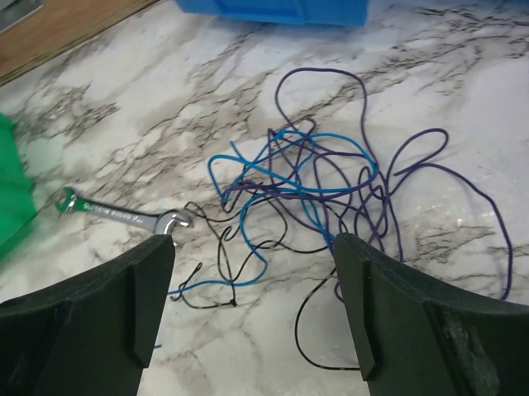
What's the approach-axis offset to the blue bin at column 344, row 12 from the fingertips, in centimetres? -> 13.3 centimetres
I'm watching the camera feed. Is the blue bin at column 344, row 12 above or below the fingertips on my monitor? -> Above
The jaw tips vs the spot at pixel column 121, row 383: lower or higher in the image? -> Higher
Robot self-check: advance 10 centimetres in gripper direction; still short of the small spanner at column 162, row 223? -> No
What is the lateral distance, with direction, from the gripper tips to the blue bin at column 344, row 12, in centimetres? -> Right 5.5 centimetres
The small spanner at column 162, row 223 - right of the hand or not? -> No
